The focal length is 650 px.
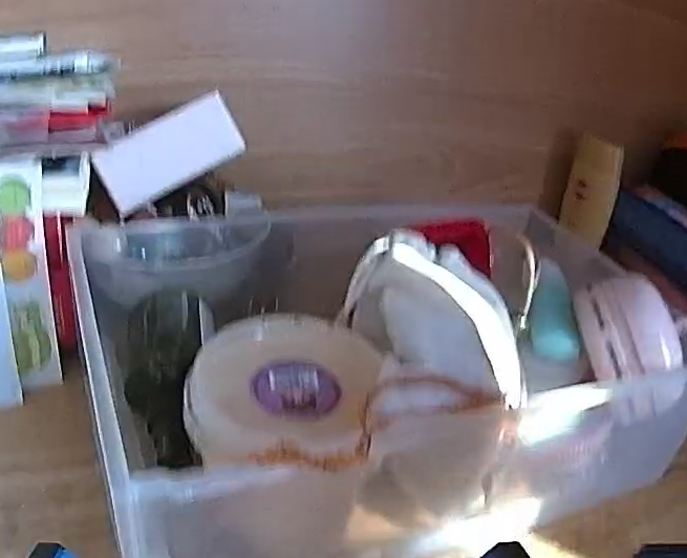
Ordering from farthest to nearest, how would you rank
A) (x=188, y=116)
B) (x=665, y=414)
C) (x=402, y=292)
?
(x=188, y=116)
(x=665, y=414)
(x=402, y=292)

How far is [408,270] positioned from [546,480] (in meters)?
0.095

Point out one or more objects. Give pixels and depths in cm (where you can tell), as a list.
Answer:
- white mask (438,316): 20.3 cm
- clear plastic bin (176,546)
- pink case (638,326): 24.2 cm
- round white tub (281,389): 20.0 cm

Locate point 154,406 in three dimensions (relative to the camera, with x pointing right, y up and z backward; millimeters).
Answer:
(-74, -49, -243)

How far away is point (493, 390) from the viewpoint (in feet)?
0.649

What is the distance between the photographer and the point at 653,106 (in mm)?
510

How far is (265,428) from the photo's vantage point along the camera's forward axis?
0.183 meters

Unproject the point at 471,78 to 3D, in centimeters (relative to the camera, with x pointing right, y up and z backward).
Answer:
(9.1, 14.4, -43.8)

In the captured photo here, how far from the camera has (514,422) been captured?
194 millimetres

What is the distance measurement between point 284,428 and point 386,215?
0.550 feet

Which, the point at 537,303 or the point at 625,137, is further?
the point at 625,137

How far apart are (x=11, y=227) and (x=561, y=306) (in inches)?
9.45

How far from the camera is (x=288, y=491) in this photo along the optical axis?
0.535 feet

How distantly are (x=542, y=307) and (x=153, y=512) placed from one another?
0.612 ft

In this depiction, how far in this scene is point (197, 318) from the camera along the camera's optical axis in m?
0.273

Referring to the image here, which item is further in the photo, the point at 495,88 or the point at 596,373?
the point at 495,88

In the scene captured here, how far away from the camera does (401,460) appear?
17.9 cm

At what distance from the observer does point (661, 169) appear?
1.632ft
